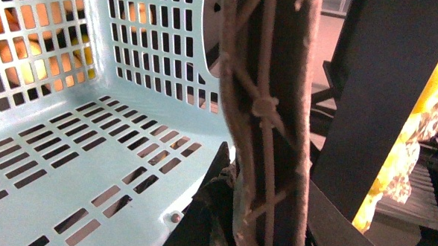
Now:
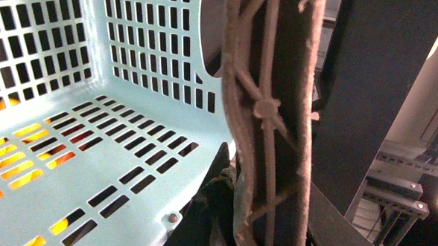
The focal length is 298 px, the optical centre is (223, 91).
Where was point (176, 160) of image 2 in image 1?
[179, 160]
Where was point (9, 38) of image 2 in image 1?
[14, 39]
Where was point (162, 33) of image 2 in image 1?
[164, 34]
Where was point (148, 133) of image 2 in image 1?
[151, 133]
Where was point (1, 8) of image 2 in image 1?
[6, 9]
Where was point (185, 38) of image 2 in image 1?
[188, 38]
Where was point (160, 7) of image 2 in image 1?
[163, 7]
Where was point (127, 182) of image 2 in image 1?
[129, 182]
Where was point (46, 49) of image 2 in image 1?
[50, 50]
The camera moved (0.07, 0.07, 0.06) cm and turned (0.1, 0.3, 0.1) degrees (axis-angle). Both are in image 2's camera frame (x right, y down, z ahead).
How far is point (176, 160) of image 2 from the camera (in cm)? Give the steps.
In image 1: (179, 160)
Lens distortion: small
With the camera's turn undone = (179, 160) rotated by (-0.1, -0.3, -0.1) degrees = (178, 161)
Disparity in x = 178 - 176 = 2 px, too small to triangulate
Depth by eye: about 27.6 cm
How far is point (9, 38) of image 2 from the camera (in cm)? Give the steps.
In image 1: (14, 39)
Lens distortion: small
With the camera's turn undone = (14, 39) rotated by (-0.1, -0.3, -0.1) degrees = (12, 40)
Disparity in x = 12 - 9 = 3 px, too small to triangulate
Depth by eye: about 27.6 cm
